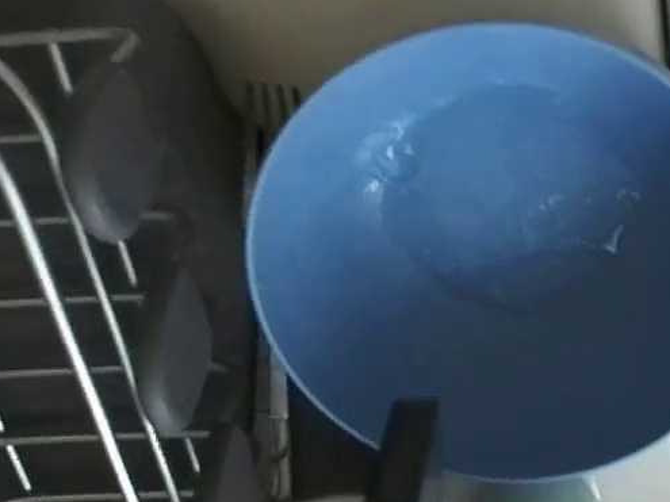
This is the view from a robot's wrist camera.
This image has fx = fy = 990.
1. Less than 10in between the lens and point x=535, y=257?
no
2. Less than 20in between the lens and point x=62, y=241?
yes
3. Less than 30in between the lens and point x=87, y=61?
yes
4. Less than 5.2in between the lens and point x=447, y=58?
no
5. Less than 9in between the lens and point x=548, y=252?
no
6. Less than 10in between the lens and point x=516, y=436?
no
